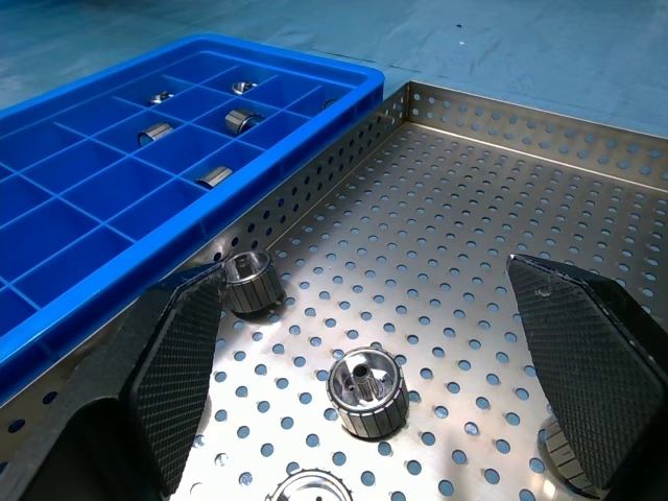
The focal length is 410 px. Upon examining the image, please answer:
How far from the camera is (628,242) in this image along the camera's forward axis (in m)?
0.27

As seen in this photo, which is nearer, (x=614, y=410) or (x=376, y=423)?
(x=614, y=410)

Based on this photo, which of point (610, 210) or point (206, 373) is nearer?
point (206, 373)

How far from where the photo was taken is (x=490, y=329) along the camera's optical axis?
23.1 cm

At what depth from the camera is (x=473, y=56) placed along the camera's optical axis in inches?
20.49

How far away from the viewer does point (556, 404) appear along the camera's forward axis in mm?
81

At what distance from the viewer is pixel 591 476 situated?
7.0 centimetres

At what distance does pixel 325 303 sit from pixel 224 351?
0.06 metres

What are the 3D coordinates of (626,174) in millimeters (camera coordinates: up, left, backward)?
(59, -235, -321)

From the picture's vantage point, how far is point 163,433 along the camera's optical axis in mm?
66

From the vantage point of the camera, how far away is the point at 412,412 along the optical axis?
20.0 cm

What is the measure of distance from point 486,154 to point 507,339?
0.19 meters

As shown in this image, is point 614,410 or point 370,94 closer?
point 614,410

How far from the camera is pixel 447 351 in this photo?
0.731 ft

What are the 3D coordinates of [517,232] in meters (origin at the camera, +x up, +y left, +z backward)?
(0.012, -0.132, -0.287)

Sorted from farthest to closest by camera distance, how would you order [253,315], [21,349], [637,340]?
[253,315] → [21,349] → [637,340]

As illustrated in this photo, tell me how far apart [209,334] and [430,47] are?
56.6 cm

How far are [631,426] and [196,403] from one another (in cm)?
7.3

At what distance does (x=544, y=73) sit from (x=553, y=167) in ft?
0.68

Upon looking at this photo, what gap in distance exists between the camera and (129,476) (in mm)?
62

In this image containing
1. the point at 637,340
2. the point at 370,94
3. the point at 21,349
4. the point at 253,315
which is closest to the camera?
the point at 637,340

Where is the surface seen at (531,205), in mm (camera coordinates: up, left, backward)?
(33, -152, -307)

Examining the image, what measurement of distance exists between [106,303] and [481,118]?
326 mm
